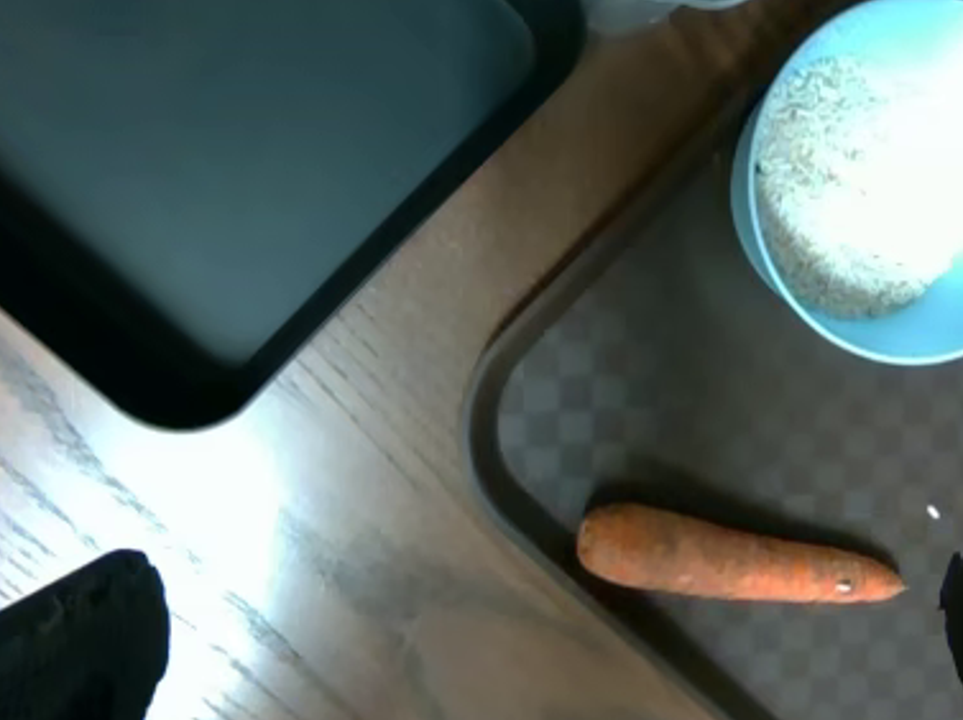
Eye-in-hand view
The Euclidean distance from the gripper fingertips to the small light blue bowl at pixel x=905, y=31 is 0.255 m.
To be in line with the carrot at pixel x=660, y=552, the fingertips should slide 0.038 m to the right.
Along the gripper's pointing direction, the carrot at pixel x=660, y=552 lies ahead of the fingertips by 0.144 m.
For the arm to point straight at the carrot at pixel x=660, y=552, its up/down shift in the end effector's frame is 0.128 m down.
